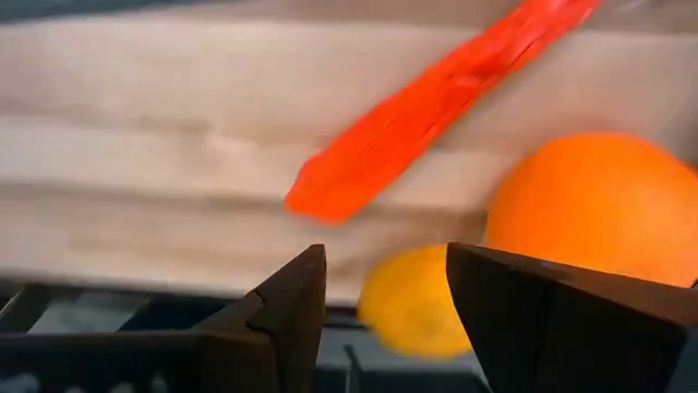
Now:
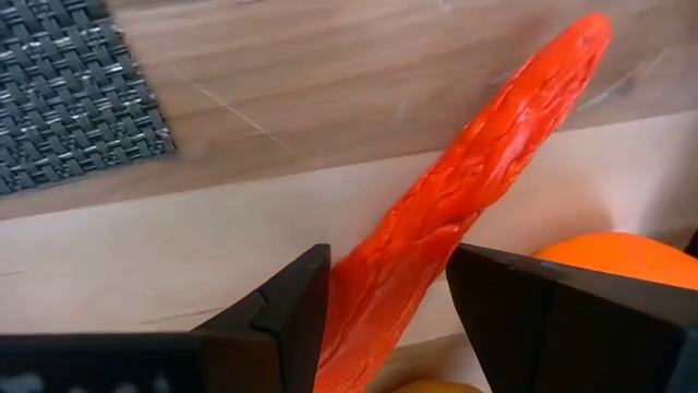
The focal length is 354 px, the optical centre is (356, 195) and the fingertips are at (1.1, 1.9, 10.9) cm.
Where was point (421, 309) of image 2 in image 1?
[416, 167]
